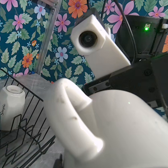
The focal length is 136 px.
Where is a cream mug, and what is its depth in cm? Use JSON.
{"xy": [10, 107], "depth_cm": 37.6}
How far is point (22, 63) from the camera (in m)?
0.796
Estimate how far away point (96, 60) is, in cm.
18.1
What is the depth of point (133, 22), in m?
0.209
